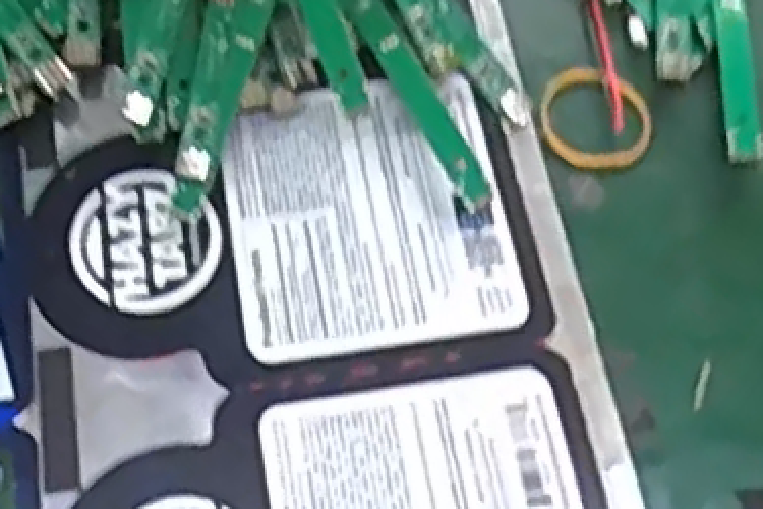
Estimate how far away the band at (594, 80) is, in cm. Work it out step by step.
Edges: (536, 119), (653, 119)
Physical size ≈ 3.6 cm
Size in pixels = 653 - 536 = 117 px
Focal length ≈ 1190 px
Distance = focal length * physical size / size in pixels = 1190 * 3.6 / 117 = 36.6 cm
